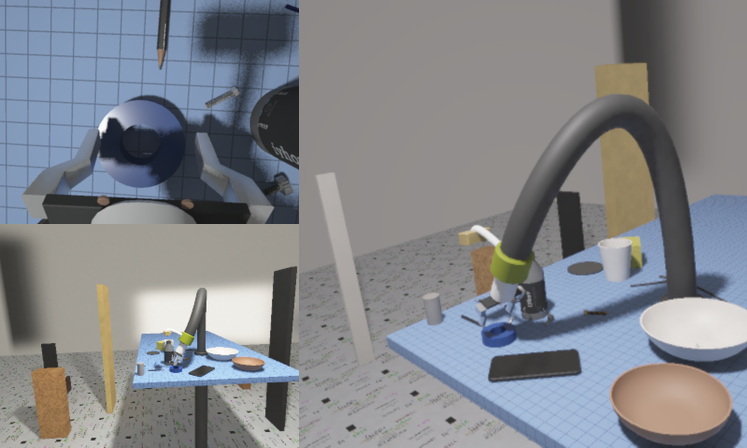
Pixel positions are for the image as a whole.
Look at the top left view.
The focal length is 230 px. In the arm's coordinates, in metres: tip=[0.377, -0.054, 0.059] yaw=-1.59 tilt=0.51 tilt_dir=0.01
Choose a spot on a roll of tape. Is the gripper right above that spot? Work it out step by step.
Roll of tape: at (134, 165)
Where the gripper would land: (148, 128)
Offset right in the picture ≈ -0.009 m
Offset up in the picture ≈ -0.026 m
Picture right, in the arm's axes = (cos(yaw), sin(yaw)) = (cos(-1.59), sin(-1.59)) = (-0.019, -1.000)
Picture up, in the arm's axes = (-sin(yaw), cos(yaw)) = (1.000, -0.019)
Move = offset right × picture right + offset up × picture up = -0.009 × (-0.019, -1.000) + (-0.026) × (1.000, -0.019) = (-0.026, 0.009) m
Goal = tip + move = (0.377, -0.054) + (-0.026, 0.009) = (0.351, -0.045) m
Length of the move = √((-0.026)² + 0.009²) = 0.028 m
Lined up (within 0.02 m)? 0.028 ≥ 0.02, so no
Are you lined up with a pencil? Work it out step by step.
Pencil: at (162, 30)
Where the gripper would land: (148, 128)
Offset right in the picture ≈ 0.010 m
Offset up in the picture ≈ 0.078 m
Picture right, in the arm's axes = (cos(yaw), sin(yaw)) = (cos(-1.59), sin(-1.59)) = (-0.019, -1.000)
Picture up, in the arm's axes = (-sin(yaw), cos(yaw)) = (1.000, -0.019)
Move = offset right × picture right + offset up × picture up = 0.010 × (-0.019, -1.000) + 0.078 × (1.000, -0.019) = (0.078, -0.011) m
Goal = tip + move = (0.377, -0.054) + (0.078, -0.011) = (0.455, -0.065) m
Length of the move = √(0.078² + (-0.011)²) = 0.079 m
Lined up (within 0.02 m)? 0.079 ≥ 0.02, so no
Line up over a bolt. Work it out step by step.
Bolt: at (223, 97)
Where the gripper would land: (148, 128)
Offset right in the picture ≈ 0.059 m
Offset up in the picture ≈ 0.027 m
Picture right, in the arm's axes = (cos(yaw), sin(yaw)) = (cos(-1.59), sin(-1.59)) = (-0.019, -1.000)
Picture up, in the arm's axes = (-sin(yaw), cos(yaw)) = (1.000, -0.019)
Move = offset right × picture right + offset up × picture up = 0.059 × (-0.019, -1.000) + 0.027 × (1.000, -0.019) = (0.026, -0.060) m
Goal = tip + move = (0.377, -0.054) + (0.026, -0.060) = (0.403, -0.114) m
Length of the move = √(0.026² + (-0.060)²) = 0.065 m
Already lined up (within 0.02 m)? 0.065 ≥ 0.02, so no
